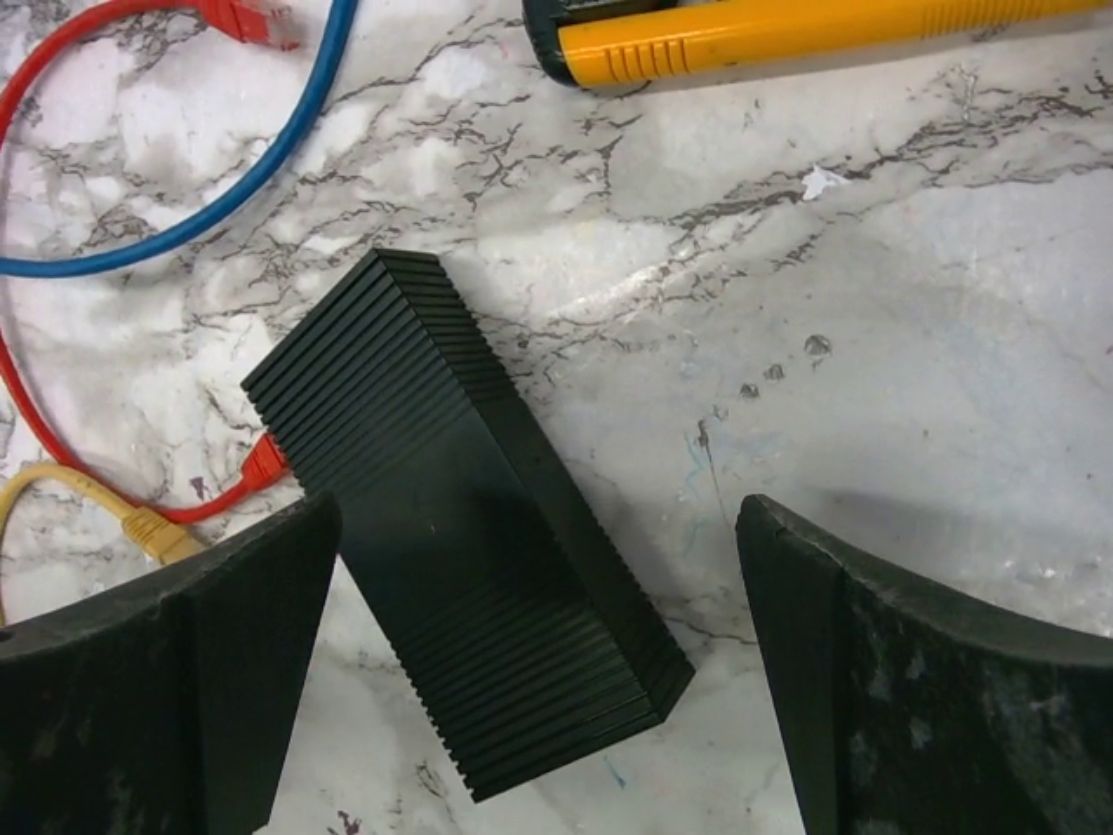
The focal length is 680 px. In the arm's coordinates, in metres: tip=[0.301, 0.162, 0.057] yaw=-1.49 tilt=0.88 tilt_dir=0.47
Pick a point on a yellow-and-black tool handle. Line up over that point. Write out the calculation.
Yellow-and-black tool handle: at (588, 44)
Where the gripper would land: (607, 482)
Offset right in the image ~ 0.005 m (as if seen from straight overhead; perspective puts the point's pixel left of the landing spot)
Offset up in the image ~ 0.107 m
Image right, in the arm's axes = (cos(yaw), sin(yaw)) = (cos(-1.49), sin(-1.49)) = (0.081, -0.997)
Image up, in the arm's axes = (-sin(yaw), cos(yaw)) = (0.997, 0.081)
Move = offset right * image right + offset up * image up = 0.005 * (0.081, -0.997) + 0.107 * (0.997, 0.081) = (0.107, 0.004) m
Goal = tip + move = (0.301, 0.162) + (0.107, 0.004) = (0.408, 0.166) m
Length of the move = sqrt(0.107**2 + 0.004**2) = 0.107 m
Lined up before moving (within 0.02 m)? 0.107 >= 0.02, so no
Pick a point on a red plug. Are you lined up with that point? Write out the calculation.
Red plug: at (246, 26)
Where the gripper would land: (607, 482)
Offset right in the image ~ -0.112 m
Offset up in the image ~ 0.140 m
Image right, in the arm's axes = (cos(yaw), sin(yaw)) = (cos(-1.49), sin(-1.49)) = (0.081, -0.997)
Image up, in the arm's axes = (-sin(yaw), cos(yaw)) = (0.997, 0.081)
Move = offset right * image right + offset up * image up = -0.112 * (0.081, -0.997) + 0.140 * (0.997, 0.081) = (0.131, 0.123) m
Goal = tip + move = (0.301, 0.162) + (0.131, 0.123) = (0.432, 0.285) m
Length of the move = sqrt(0.131**2 + 0.123**2) = 0.180 m
Lined up (within 0.02 m)? 0.180 >= 0.02, so no
